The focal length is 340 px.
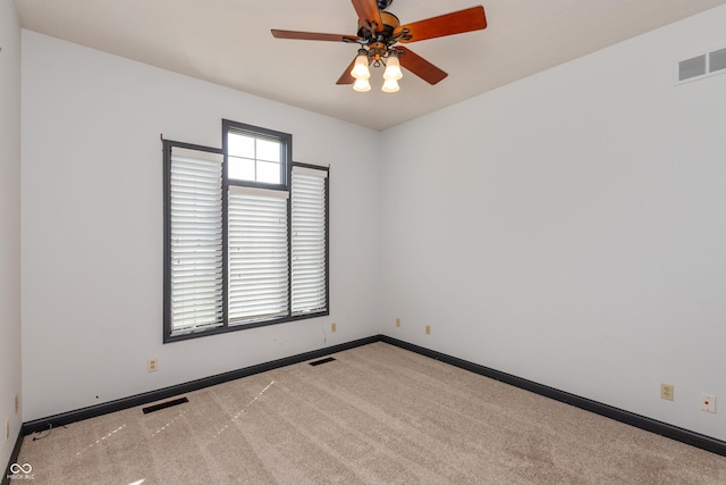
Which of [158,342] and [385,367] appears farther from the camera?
[385,367]

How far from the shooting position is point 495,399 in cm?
309

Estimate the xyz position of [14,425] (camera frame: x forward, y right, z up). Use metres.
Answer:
(2.24, -2.27, -1.19)

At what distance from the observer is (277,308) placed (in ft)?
12.8

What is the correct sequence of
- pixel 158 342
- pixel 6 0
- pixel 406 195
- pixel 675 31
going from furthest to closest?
pixel 406 195
pixel 158 342
pixel 675 31
pixel 6 0

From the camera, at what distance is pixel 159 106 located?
311cm

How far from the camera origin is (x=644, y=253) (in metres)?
2.60

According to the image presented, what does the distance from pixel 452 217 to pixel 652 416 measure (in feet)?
7.90

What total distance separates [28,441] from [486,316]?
3.89m

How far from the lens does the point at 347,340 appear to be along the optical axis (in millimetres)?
4523

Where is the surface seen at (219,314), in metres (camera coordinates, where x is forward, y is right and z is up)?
(3.46, -1.44, -0.72)

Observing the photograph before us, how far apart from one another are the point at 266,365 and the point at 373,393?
1.28 metres

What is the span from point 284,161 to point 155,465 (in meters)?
2.98

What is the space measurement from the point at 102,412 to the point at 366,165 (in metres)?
3.81

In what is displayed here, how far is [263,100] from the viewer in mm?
3768

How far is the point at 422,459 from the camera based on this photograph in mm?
2238

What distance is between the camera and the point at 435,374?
366 centimetres

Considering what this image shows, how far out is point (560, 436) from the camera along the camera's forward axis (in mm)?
2490

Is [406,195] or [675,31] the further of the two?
[406,195]

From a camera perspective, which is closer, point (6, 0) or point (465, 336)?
point (6, 0)

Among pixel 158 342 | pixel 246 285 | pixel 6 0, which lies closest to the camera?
pixel 6 0

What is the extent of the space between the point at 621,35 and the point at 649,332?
2.25 metres

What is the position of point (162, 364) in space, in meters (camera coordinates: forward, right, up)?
(3.12, -1.82, -1.10)
